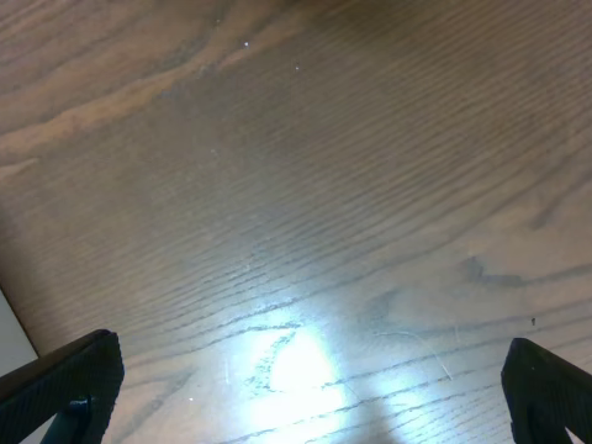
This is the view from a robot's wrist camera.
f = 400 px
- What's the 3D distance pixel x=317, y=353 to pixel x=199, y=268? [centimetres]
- Around 10.4 cm.
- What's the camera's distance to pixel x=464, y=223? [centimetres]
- Around 26.3 cm.
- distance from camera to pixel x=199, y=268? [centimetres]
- Around 28.1 cm.
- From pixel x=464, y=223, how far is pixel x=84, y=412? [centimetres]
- Around 24.1 cm.
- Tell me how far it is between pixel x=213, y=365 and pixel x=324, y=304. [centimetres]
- Around 9.4 cm.
